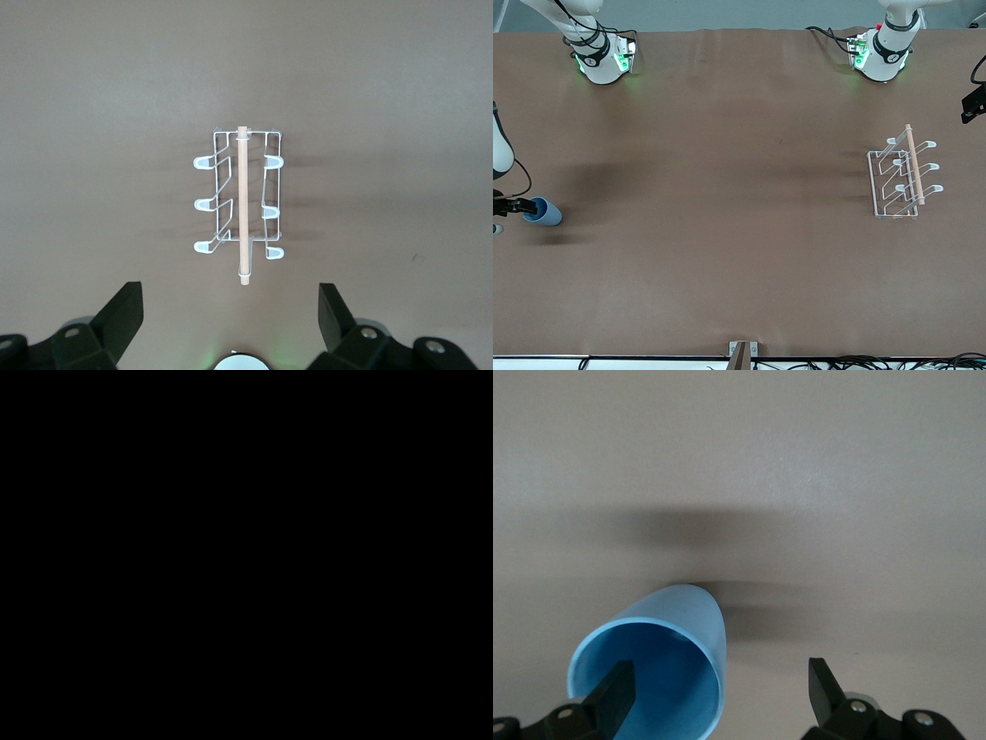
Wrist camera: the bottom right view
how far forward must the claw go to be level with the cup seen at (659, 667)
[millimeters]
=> 49
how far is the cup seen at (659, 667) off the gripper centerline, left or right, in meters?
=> 0.048 left
